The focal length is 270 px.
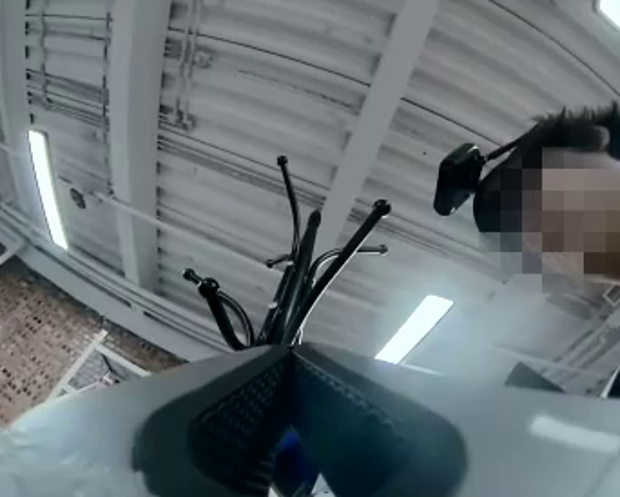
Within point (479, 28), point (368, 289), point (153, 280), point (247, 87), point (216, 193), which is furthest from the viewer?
point (153, 280)

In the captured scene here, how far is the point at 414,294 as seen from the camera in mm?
2383

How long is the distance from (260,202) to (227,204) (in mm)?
302

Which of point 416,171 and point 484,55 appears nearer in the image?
point 484,55

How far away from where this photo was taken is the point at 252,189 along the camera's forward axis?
205.5 centimetres

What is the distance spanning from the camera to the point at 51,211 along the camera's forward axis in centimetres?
183.6

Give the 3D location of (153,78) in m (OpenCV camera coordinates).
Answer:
(-1.107, -1.179, 1.514)

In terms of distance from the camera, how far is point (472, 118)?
1.457 metres

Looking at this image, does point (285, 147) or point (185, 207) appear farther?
point (185, 207)

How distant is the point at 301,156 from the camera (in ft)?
5.985

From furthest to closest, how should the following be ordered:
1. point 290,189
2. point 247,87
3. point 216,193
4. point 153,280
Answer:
point 153,280 → point 216,193 → point 247,87 → point 290,189

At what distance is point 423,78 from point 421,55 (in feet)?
0.461

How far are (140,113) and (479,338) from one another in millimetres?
3622

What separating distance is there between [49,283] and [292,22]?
3.842 m

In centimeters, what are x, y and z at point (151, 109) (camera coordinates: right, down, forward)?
(-118.4, -101.4, 167.0)

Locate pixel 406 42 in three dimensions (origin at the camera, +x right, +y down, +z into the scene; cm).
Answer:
(49.7, -98.7, 107.7)

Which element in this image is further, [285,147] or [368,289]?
[368,289]

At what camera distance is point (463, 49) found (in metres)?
1.227

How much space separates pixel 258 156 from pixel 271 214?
494 millimetres

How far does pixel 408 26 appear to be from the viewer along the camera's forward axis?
3.378ft

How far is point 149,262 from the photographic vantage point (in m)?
2.634

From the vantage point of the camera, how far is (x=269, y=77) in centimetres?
152.0

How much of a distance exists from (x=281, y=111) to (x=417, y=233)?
52.11 inches
